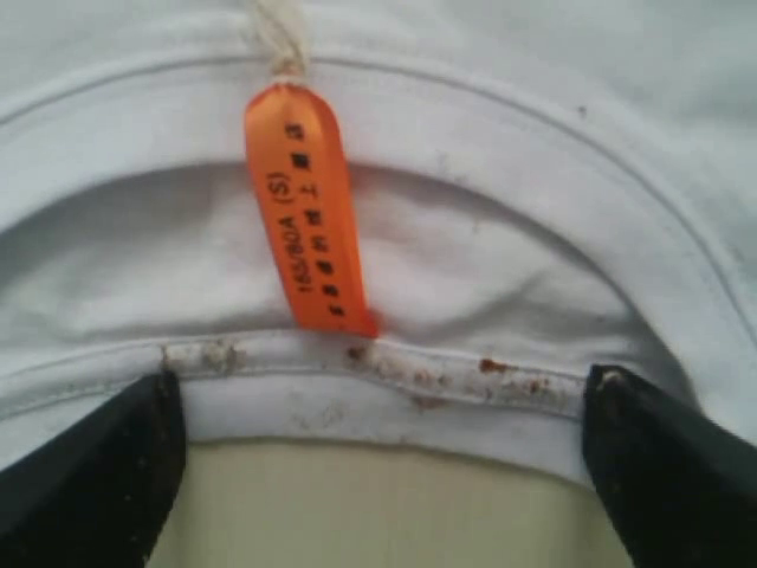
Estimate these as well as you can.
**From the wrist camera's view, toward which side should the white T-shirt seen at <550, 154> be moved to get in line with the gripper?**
Left

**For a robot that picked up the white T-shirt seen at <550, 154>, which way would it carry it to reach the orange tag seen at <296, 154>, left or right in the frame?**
Left

